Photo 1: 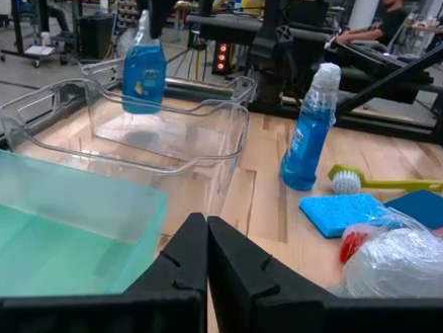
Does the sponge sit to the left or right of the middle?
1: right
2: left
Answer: 1
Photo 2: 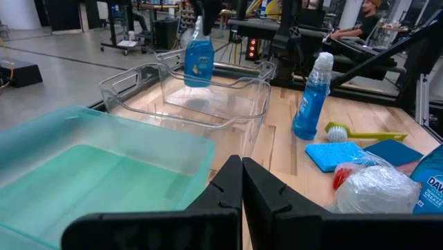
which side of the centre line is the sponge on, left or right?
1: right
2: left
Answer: 1
